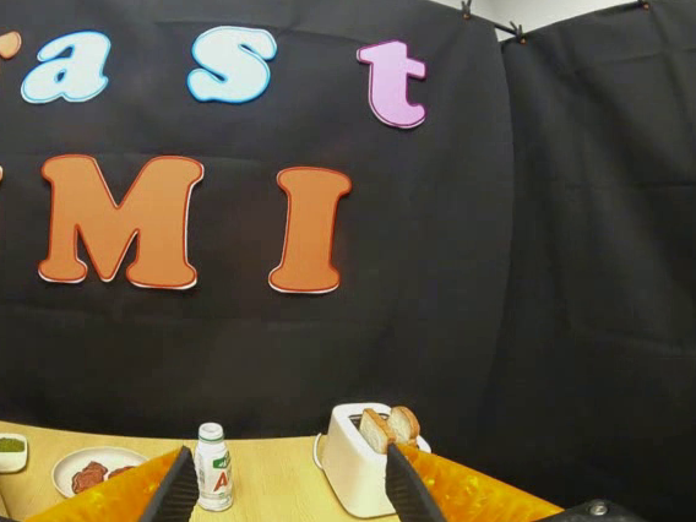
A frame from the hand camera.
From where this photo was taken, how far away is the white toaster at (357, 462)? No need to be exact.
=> About 50 centimeters from the camera.
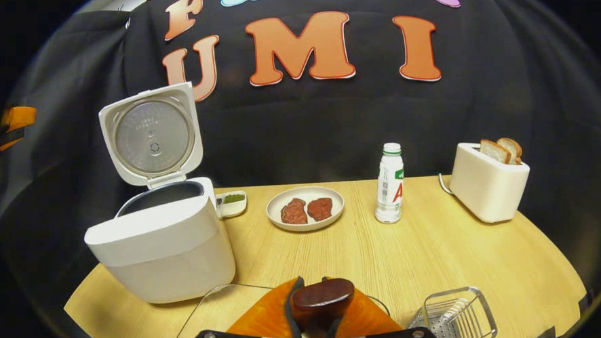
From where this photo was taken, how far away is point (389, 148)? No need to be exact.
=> About 39 centimeters from the camera.
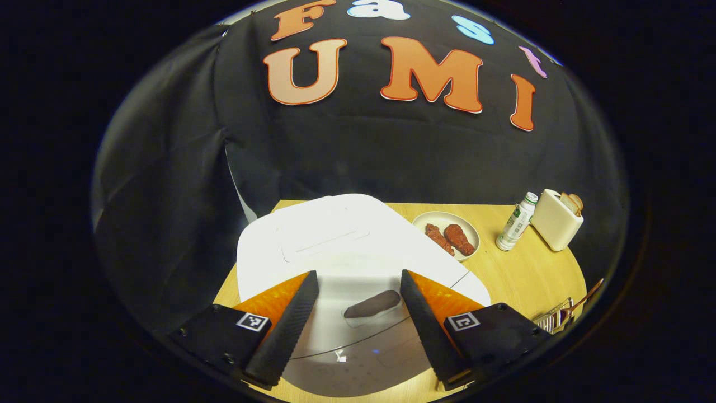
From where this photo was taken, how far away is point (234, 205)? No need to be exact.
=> About 70 centimeters from the camera.
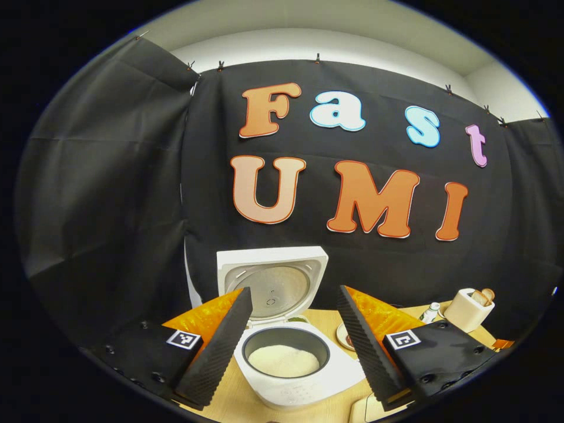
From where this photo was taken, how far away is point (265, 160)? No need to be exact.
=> About 73 centimeters from the camera.
